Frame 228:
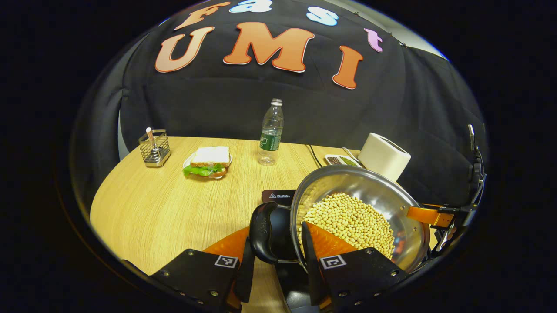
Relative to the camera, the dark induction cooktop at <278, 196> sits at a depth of twenty-six centimetres.
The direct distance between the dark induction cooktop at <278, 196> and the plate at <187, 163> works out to thirty centimetres.
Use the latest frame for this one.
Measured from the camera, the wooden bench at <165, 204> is twenty-two centimetres away.
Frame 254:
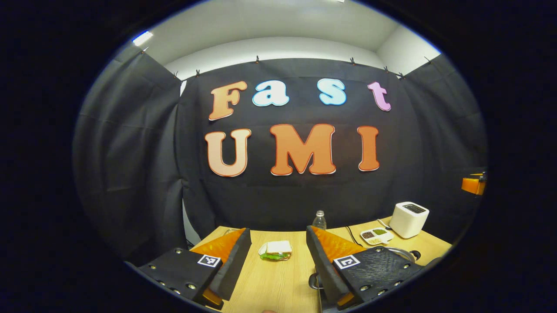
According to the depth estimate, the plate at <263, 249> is fifty centimetres from the camera.
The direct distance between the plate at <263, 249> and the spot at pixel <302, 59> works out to one hundred twenty-eight centimetres.
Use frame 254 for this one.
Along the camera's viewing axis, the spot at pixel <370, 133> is sixty-nine centimetres out.
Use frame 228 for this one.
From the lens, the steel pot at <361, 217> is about twenty-one centimetres away.
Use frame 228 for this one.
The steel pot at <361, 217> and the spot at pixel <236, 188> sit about thirty centimetres from each other.
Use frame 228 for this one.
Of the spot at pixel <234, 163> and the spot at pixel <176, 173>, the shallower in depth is the spot at pixel <176, 173>.
